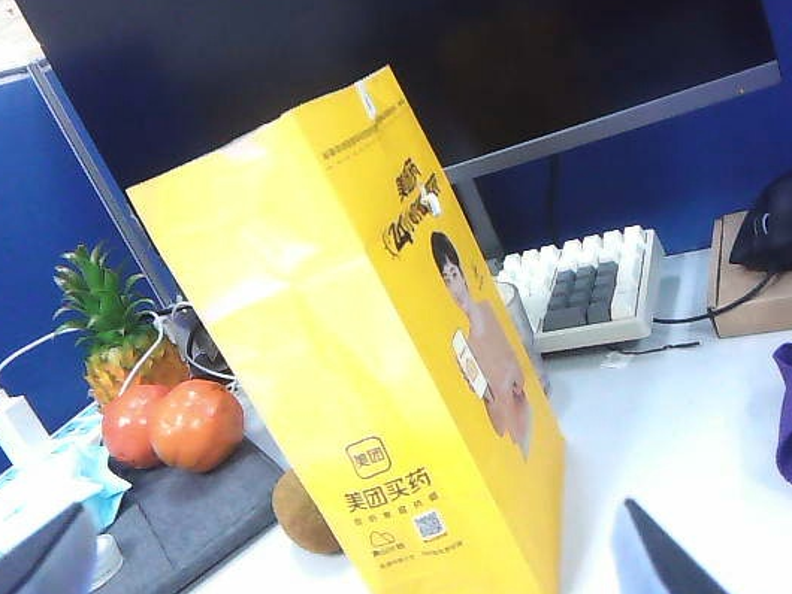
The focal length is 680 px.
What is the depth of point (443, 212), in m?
0.39
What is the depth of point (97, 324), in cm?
73.4
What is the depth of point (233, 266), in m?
0.31
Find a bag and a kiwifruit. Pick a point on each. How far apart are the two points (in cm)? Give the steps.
Bag: at (381, 400), depth: about 31.8 cm
Kiwifruit: at (302, 515), depth: about 45.0 cm
Difference in the image plane: about 12.1 cm
Depth difference = 45.0 - 31.8 = 13.2 cm
Straight-line distance = sqrt(difference in the image plane^2 + depth difference^2) = sqrt(12.1^2 + 13.2^2) = 17.9 cm
